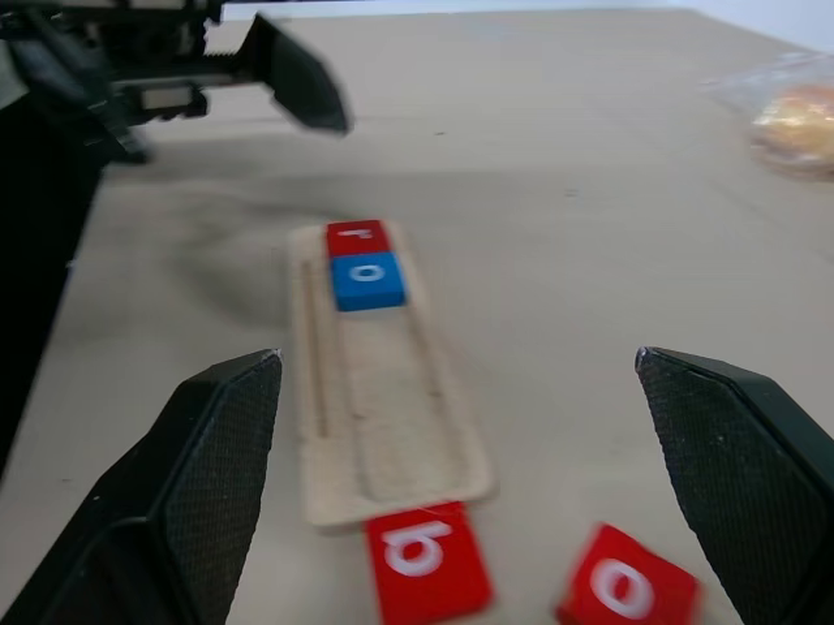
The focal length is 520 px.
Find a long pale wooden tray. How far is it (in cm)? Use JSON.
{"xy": [392, 443], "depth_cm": 17.1}
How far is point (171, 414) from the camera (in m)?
0.069
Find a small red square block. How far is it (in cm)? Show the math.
Pixel: (430, 572)
Opposite edges: (375, 577), (478, 554)
Apparent size = sqrt((478 - 375)^2 + (577 - 554)^2) = 106 px
Actual size ≈ 2.9 cm
Distance from the camera = focal length * actual size / apparent size = 520 * 2.9 / 106 = 14.2 cm
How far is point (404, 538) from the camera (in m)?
0.145
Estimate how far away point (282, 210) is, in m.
0.294
